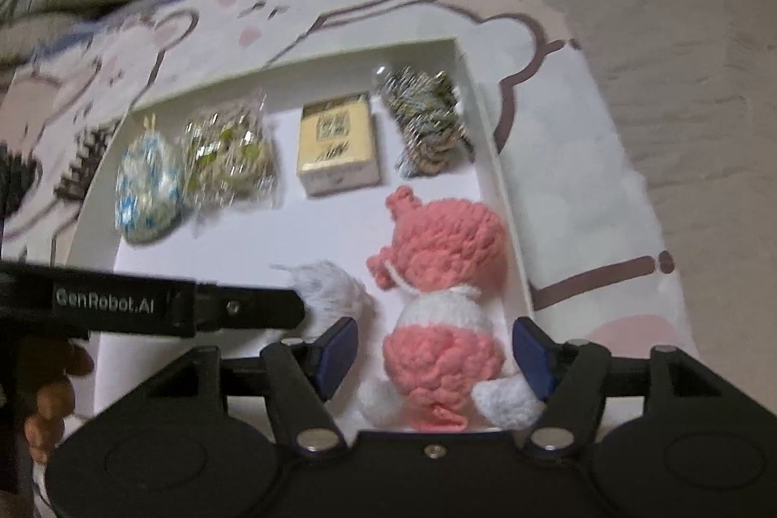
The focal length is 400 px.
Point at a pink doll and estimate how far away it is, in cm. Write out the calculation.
Position in the image: (446, 244)
Endpoints: (393, 237), (505, 262)
Span in the image = √((505 - 393)² + (262 - 237)²) = 115 px
Real span ≈ 6.0 cm
Depth = focal length × real span / span in the image = 400 × 6.0 / 115 = 20.9 cm
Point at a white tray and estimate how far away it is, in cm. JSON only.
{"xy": [344, 227], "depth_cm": 25.9}
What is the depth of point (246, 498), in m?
0.040
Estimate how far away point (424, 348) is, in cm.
16.3
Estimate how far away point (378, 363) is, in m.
0.198
